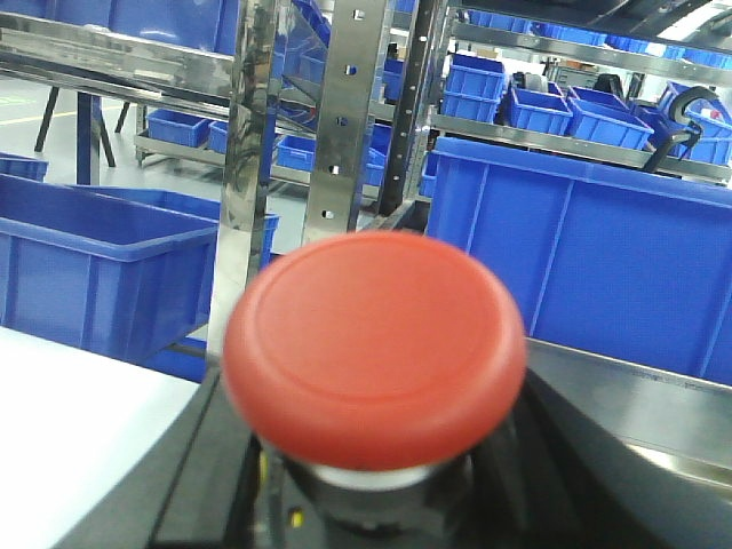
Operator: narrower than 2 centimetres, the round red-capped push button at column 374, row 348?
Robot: No.
